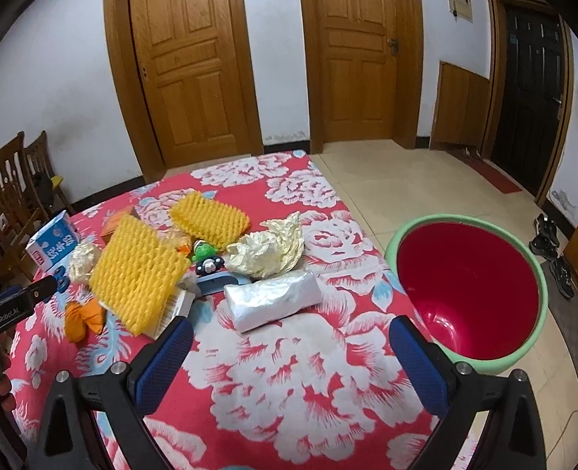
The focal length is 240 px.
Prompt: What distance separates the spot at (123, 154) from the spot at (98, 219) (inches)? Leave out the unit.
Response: 61.5

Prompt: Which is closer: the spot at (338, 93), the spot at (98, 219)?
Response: spot at (98, 219)

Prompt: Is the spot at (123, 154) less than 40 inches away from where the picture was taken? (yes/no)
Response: No.

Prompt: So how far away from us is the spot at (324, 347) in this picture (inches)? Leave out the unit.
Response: 6.4

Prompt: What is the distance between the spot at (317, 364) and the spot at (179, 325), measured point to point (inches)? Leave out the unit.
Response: 4.2

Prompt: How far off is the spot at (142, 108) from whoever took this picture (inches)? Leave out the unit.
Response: 56.3

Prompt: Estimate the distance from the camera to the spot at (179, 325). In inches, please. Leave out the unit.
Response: 3.7

